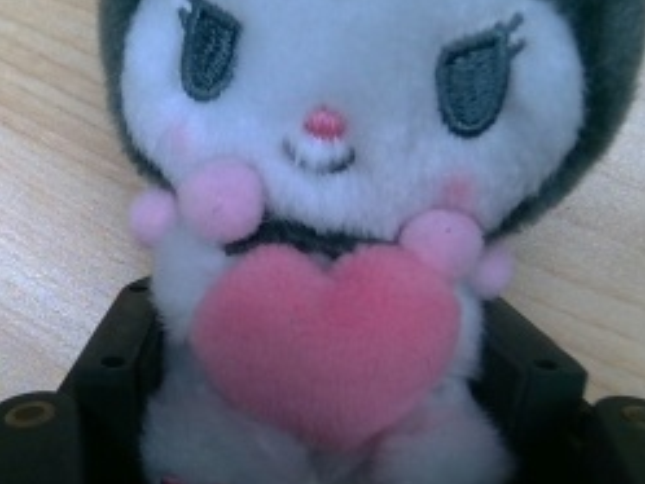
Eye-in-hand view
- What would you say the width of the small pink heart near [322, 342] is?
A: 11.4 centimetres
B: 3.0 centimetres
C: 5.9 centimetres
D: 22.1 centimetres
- B
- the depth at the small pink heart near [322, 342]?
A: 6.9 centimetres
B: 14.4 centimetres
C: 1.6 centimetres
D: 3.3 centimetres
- A
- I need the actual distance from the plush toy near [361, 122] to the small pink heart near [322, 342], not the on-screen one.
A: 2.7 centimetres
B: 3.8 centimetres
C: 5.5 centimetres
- A
